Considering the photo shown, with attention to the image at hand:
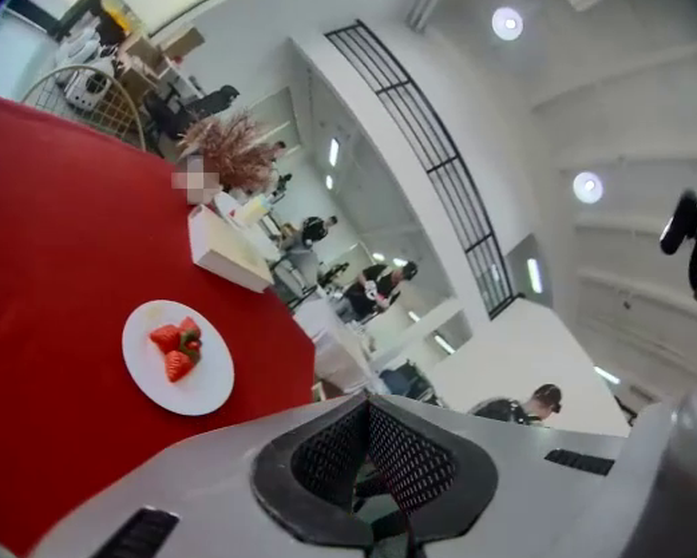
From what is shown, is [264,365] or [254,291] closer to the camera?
[264,365]

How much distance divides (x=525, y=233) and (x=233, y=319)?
15.838ft

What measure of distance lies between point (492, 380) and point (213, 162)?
3.644 m

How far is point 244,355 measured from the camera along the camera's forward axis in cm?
30.7

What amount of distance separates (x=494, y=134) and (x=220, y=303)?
4.524m

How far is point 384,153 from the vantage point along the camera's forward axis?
97.61 inches

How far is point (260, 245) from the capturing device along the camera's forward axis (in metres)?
1.009

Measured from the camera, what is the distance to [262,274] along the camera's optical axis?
47.8 centimetres

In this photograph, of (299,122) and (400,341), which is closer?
(400,341)

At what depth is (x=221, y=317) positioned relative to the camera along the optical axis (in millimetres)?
312

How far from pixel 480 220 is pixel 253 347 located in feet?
12.255

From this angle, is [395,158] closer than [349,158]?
Yes

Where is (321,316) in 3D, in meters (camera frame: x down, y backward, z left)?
(0.265, -1.415, 0.191)

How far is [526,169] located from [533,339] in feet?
10.442

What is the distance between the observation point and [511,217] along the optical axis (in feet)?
10.165

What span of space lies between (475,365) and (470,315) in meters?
0.880

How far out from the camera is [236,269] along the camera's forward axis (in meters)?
0.393

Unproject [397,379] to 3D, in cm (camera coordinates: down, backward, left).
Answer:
(117.1, -214.5, -57.2)

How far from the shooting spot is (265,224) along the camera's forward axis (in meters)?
2.393

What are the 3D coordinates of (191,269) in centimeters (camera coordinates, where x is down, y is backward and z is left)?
(-2.1, -30.8, 27.2)

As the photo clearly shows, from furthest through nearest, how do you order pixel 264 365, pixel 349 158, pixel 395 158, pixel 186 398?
pixel 349 158 → pixel 395 158 → pixel 264 365 → pixel 186 398

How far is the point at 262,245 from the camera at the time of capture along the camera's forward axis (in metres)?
1.058

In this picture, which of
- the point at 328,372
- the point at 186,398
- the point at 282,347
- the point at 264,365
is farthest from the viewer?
the point at 328,372
